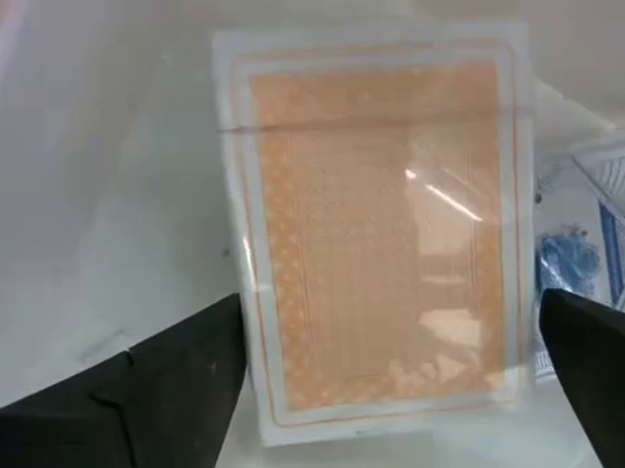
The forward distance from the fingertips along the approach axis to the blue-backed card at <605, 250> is 0.024 metres.
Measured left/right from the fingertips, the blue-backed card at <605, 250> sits 0.060 metres to the right.
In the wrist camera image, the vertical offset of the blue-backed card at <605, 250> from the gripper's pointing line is 0.008 metres up.
